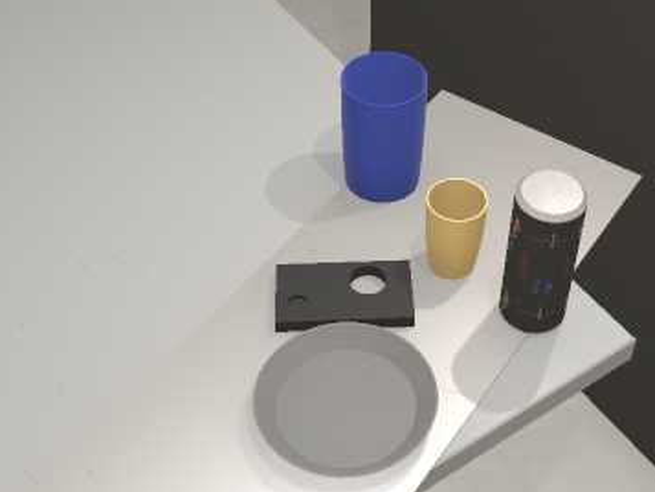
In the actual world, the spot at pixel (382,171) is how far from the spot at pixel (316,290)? 0.12 meters
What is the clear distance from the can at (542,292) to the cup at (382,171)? 0.13 meters
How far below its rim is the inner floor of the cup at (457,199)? 0.07 meters
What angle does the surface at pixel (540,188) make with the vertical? 90°
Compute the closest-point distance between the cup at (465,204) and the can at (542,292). 0.03 meters
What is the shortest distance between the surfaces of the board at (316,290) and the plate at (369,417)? 0.01 meters
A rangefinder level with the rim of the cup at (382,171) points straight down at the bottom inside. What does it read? 0.11 meters
